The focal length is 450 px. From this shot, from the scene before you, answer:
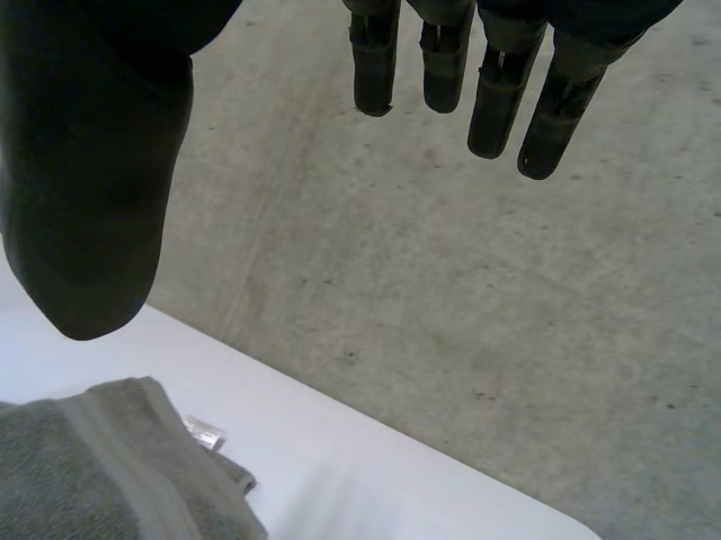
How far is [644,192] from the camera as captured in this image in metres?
0.587

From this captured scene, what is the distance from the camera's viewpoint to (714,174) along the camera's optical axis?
569mm

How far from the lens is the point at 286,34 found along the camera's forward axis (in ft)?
2.202

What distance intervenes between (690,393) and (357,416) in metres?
0.462

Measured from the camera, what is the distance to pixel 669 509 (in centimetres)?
61.5

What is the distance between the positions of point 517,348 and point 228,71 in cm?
61.2

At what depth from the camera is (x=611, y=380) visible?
24.29 inches

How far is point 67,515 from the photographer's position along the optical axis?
1.015ft

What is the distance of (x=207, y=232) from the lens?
729mm

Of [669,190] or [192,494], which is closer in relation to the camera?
[192,494]

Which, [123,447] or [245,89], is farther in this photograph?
[245,89]

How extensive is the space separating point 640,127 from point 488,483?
0.534 metres

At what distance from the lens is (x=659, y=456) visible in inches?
24.10

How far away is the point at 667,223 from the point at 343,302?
0.461 m

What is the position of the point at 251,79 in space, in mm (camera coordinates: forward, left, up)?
(689, 163, 292)

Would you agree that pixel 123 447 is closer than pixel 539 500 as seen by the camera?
Yes

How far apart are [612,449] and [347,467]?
0.380 meters

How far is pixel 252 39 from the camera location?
683 mm

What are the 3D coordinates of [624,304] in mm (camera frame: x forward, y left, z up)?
(605, -368, -52)

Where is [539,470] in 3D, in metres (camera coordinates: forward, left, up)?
(0.648, -0.268, -0.301)

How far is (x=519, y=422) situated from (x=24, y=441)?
59.2 cm
